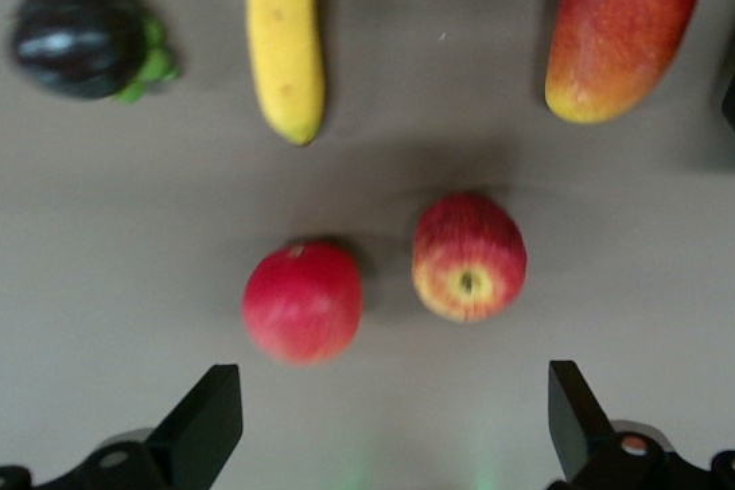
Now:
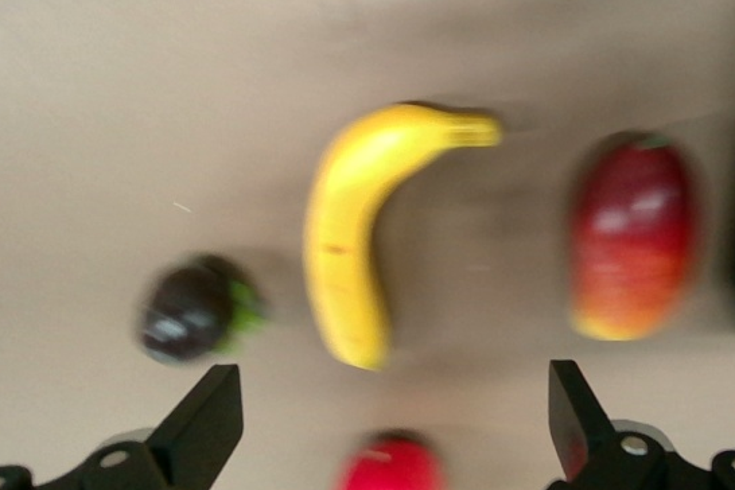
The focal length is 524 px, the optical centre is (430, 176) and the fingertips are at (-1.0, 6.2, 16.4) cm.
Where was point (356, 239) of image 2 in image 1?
out of view
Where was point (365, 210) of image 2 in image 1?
out of view
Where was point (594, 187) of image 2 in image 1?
out of view
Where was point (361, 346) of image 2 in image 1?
[290, 103]
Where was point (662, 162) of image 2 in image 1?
out of view
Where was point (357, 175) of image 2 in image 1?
out of view
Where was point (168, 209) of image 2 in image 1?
out of view
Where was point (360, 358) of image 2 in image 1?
[286, 120]
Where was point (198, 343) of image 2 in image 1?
[92, 75]
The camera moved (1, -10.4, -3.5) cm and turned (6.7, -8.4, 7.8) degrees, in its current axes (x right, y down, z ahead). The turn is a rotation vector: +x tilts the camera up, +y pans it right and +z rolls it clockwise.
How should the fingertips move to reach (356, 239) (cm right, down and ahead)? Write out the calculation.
Match in image 1: out of view, so can't triangulate
Depth ≈ 29.2 cm
Right of the camera = (x - centre x) × depth / focal length = (356 - 430) × 29.2 / 524 = -4.1 cm
Down from the camera = (y - centre y) × depth / focal length = (239 - 176) × 29.2 / 524 = 3.5 cm
From the fingertips = (right, down, depth) - fingertips = (-4.1, 3.5, 29.2) - (-1.0, 6.2, 16.4) = (-3.1, -2.7, 12.8) cm
Between the fingers? no
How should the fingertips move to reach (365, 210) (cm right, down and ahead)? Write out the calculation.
Match in image 1: out of view, so can't triangulate
Depth ≈ 28.5 cm
Right of the camera = (x - centre x) × depth / focal length = (365 - 430) × 28.5 / 524 = -3.5 cm
Down from the camera = (y - centre y) × depth / focal length = (210 - 176) × 28.5 / 524 = 1.8 cm
From the fingertips = (right, down, depth) - fingertips = (-3.5, 1.8, 28.5) - (-1.0, 6.2, 16.4) = (-2.5, -4.4, 12.1) cm
Between the fingers? no
